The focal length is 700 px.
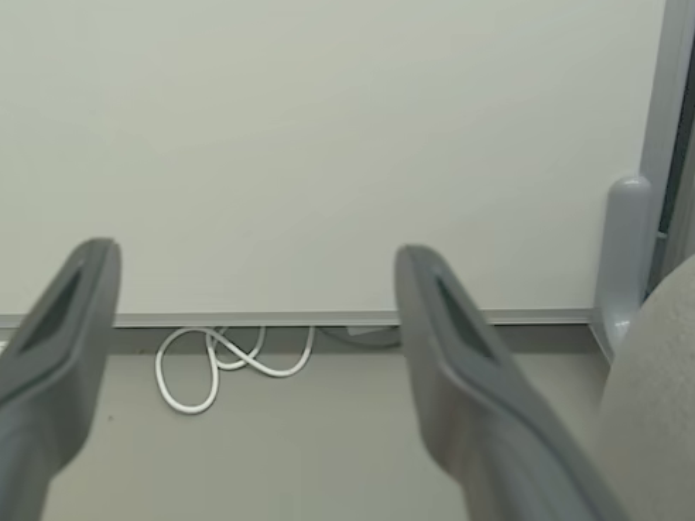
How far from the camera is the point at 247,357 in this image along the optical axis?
85.1 centimetres

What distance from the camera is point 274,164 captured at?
2.322 ft

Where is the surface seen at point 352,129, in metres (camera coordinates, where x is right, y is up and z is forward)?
(0.003, 0.131, 0.686)

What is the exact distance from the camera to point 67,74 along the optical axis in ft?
2.160

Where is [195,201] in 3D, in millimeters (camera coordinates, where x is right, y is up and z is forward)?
(-166, 64, 732)

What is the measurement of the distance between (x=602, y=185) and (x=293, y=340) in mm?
405

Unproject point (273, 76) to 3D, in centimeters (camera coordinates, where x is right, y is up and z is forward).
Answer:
(-7.3, 17.8, 65.8)

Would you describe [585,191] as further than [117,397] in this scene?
No

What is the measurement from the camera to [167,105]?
67.5 centimetres

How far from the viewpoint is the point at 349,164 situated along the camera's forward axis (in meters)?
0.706

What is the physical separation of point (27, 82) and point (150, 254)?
0.229 meters

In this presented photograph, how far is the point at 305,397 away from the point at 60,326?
0.734m

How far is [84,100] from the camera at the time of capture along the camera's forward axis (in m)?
0.673

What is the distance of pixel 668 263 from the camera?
0.764 m

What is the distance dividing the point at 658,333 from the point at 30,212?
0.633 metres

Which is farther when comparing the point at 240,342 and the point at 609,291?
the point at 240,342

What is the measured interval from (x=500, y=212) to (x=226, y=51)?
322 millimetres

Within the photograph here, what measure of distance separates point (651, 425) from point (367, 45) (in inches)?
15.80

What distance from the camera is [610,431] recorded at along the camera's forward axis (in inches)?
18.84

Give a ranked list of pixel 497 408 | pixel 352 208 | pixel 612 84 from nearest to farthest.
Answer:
pixel 497 408
pixel 612 84
pixel 352 208

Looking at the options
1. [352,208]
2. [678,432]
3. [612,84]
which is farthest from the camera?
[352,208]

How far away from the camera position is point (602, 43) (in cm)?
63.8

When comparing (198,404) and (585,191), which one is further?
(198,404)
